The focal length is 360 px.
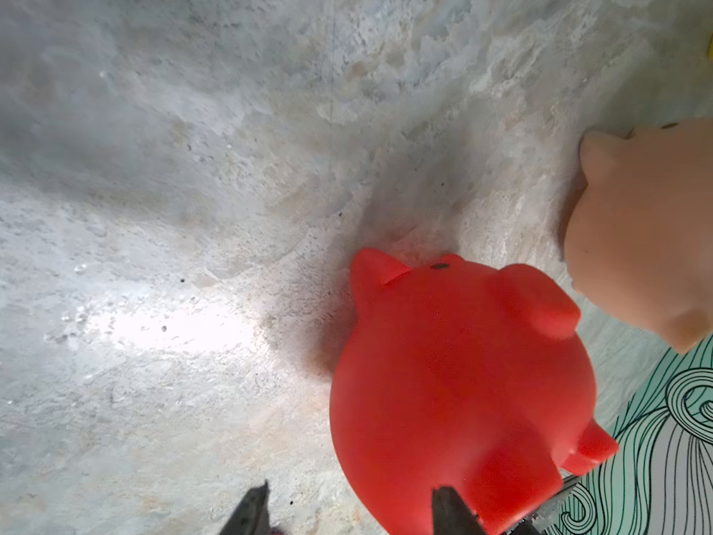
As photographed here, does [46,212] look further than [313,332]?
No

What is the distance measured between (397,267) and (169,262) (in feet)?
0.297

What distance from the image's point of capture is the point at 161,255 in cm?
12.5

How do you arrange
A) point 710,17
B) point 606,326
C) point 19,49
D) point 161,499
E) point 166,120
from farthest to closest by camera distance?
point 606,326 → point 710,17 → point 161,499 → point 166,120 → point 19,49

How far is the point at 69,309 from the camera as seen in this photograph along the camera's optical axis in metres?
0.116

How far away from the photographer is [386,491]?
0.129 meters

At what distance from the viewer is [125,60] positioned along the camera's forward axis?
0.101 m

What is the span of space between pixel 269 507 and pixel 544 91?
271 millimetres

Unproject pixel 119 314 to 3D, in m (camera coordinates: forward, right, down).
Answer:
(0.125, -0.083, 0.016)

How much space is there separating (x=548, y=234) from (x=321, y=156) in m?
0.185

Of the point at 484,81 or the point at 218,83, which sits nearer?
the point at 218,83

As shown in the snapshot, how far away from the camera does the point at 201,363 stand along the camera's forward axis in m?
0.149

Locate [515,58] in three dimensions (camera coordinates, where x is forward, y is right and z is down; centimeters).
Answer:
(17.4, 7.3, -8.9)

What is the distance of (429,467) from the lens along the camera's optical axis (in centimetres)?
12.1

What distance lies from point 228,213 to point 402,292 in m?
0.071

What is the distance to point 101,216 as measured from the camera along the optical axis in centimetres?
11.1

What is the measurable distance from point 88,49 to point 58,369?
95 mm

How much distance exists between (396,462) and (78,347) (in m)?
0.118

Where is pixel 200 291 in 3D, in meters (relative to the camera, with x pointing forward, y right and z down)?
(0.137, -0.060, 0.009)

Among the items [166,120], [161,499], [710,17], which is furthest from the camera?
[710,17]

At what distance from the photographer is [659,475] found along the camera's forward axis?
0.673 metres

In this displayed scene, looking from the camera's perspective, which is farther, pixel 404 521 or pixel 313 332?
pixel 313 332

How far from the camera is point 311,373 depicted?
187 millimetres
